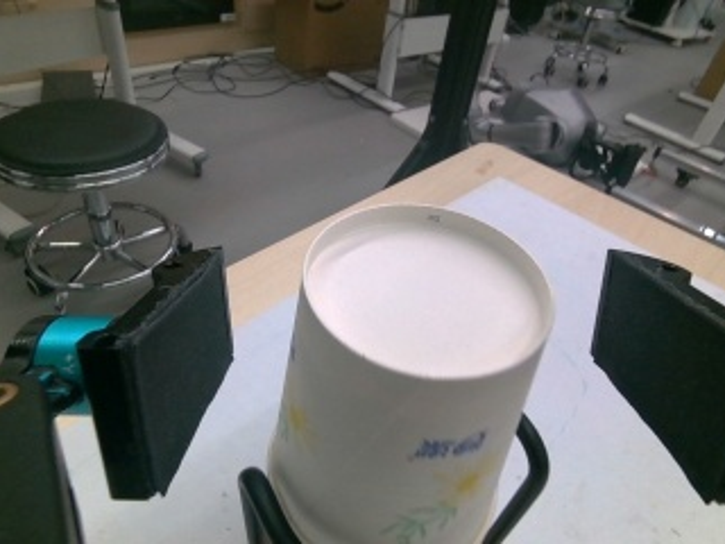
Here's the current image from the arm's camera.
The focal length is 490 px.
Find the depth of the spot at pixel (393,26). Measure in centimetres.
199 centimetres

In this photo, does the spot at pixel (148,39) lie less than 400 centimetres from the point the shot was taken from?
yep

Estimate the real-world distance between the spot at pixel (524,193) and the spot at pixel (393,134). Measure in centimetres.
158 centimetres

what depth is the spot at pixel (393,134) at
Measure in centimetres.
204 centimetres

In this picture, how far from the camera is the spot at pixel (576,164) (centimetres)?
187 centimetres

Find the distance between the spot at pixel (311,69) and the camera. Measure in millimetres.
2370 millimetres

